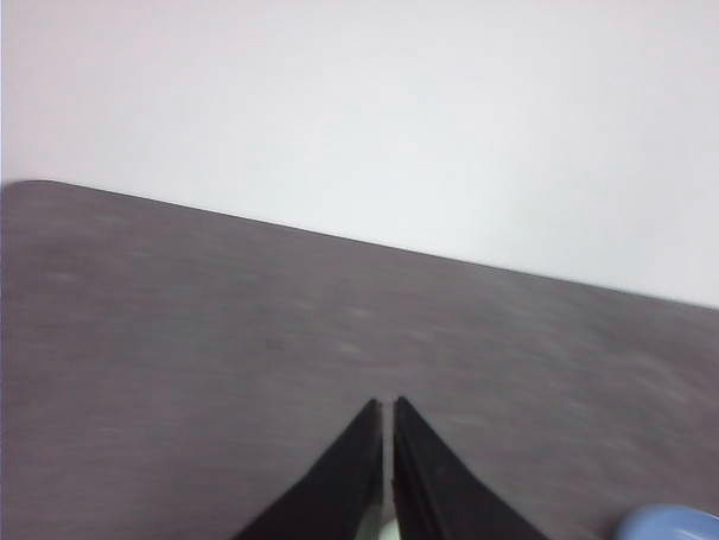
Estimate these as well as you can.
<question>Is 98 cm more than the distance from the fingertips to the blue plate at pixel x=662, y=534?</question>
<answer>Yes.</answer>
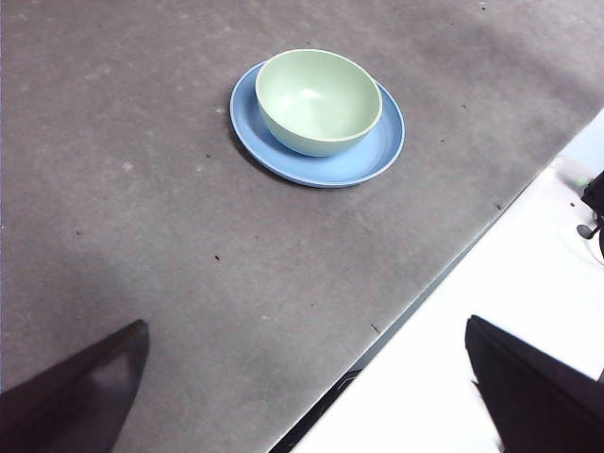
<question>Is 83 cm more than the distance from the fingertips to the green bowl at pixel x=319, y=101?</question>
<answer>Yes.</answer>
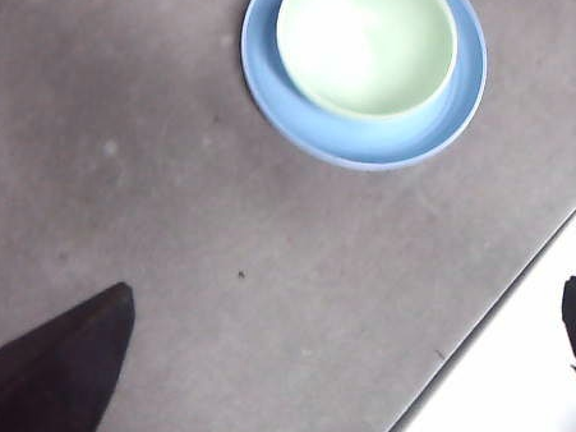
<question>Is 70 cm more than the distance from the fingertips to the green bowl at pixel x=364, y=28?</question>
<answer>Yes.</answer>
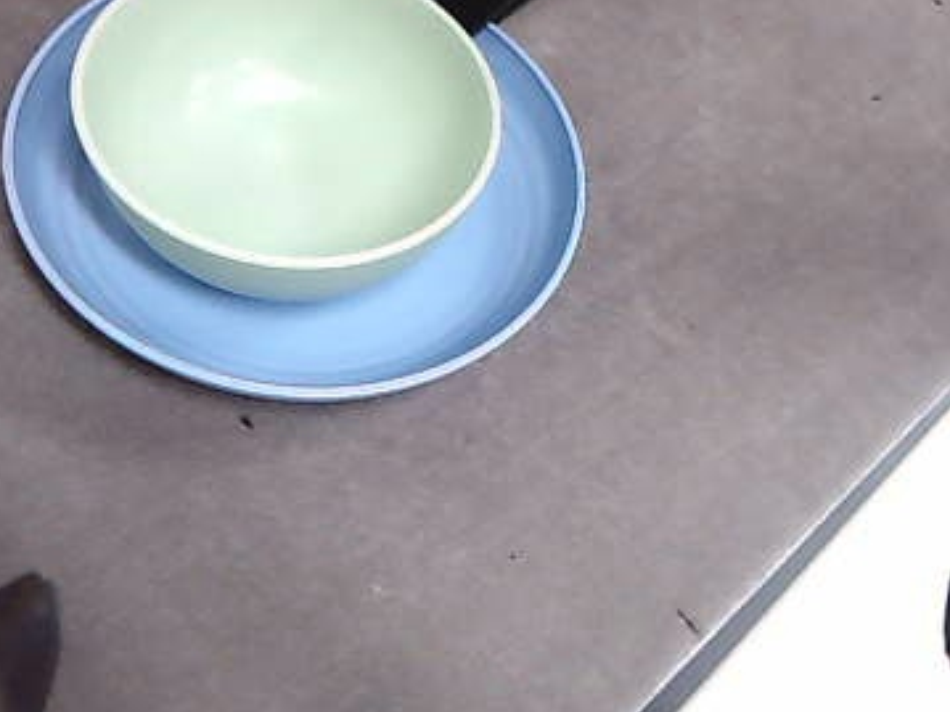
<question>Is 30 cm more than the distance from the fingertips to the green bowl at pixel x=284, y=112?</question>
<answer>No.</answer>
